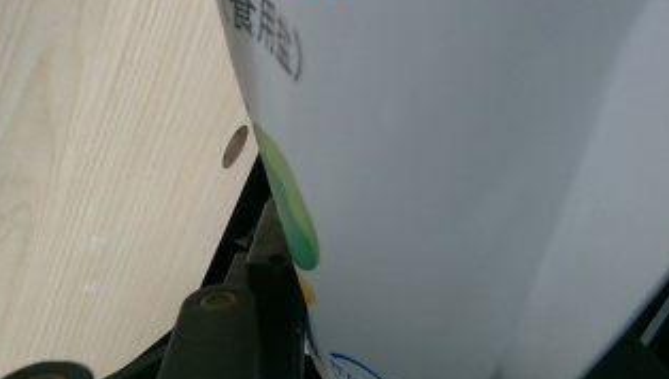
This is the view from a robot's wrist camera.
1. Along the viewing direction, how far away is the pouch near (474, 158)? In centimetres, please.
5.1 cm.
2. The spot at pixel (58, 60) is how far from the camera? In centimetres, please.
20.6 cm.
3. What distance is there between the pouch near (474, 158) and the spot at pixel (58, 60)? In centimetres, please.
21.5 cm.
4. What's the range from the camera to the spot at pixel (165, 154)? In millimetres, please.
337 mm.
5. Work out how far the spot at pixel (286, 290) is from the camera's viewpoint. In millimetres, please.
84 mm.
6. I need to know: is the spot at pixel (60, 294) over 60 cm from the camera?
No.
